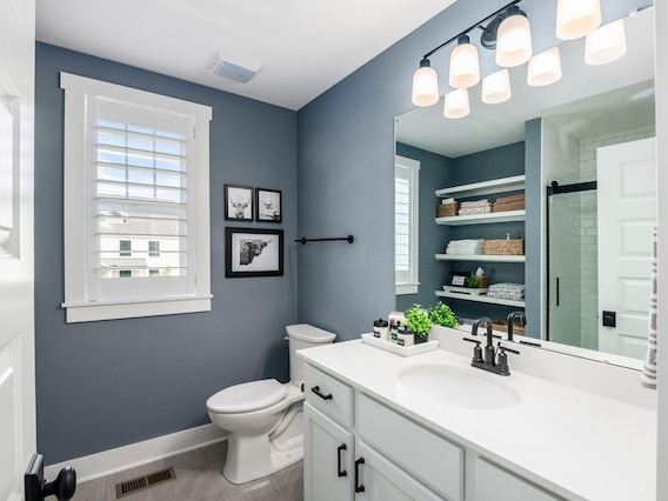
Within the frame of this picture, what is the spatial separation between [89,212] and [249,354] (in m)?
1.43

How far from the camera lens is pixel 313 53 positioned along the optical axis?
7.14 ft

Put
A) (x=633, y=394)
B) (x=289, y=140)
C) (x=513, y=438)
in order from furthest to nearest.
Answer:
(x=289, y=140)
(x=633, y=394)
(x=513, y=438)

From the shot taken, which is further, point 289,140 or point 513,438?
point 289,140

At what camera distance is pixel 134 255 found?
234cm

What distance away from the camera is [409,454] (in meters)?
1.12

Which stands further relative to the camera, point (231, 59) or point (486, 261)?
point (231, 59)

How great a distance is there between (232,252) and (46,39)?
161 centimetres

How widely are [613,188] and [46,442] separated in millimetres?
3070

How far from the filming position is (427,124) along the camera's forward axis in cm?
187

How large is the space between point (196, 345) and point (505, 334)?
79.8 inches

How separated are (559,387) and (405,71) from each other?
1715mm

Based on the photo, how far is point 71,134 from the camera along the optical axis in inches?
85.3

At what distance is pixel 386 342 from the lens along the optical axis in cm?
179

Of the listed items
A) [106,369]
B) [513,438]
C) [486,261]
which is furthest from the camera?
[106,369]

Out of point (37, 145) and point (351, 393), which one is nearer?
point (351, 393)

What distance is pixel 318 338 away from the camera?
8.01 ft

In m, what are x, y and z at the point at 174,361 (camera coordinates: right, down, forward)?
(-1.09, 0.76, 2.49)

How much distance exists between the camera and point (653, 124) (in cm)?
109

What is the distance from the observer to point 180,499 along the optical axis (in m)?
2.01

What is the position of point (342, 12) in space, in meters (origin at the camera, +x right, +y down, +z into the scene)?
(0.05, -1.20, 1.80)

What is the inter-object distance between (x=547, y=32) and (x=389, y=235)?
117 cm

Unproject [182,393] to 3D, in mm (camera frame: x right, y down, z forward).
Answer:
(-1041, 988, 2510)
